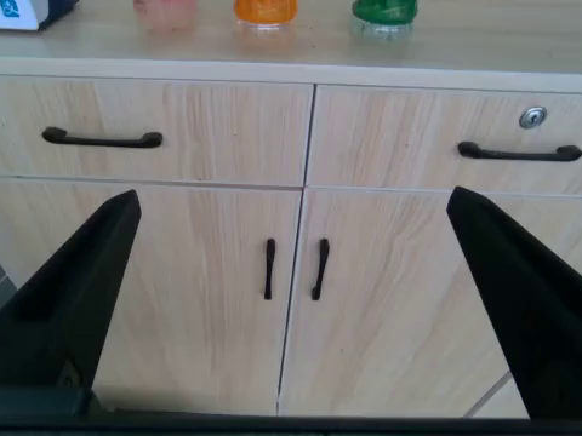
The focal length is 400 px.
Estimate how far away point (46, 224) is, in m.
0.542
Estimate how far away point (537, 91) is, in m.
0.396
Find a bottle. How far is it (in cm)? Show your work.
Location: (383, 17)
Endpoints: (353, 19), (412, 19)
Size in pixels = 412 - 353 = 59 px
Physical size ≈ 6.2 cm
Distance from the camera = focal length * physical size / size in pixels = 400 * 6.2 / 59 = 42.0 cm
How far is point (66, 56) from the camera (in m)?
0.365
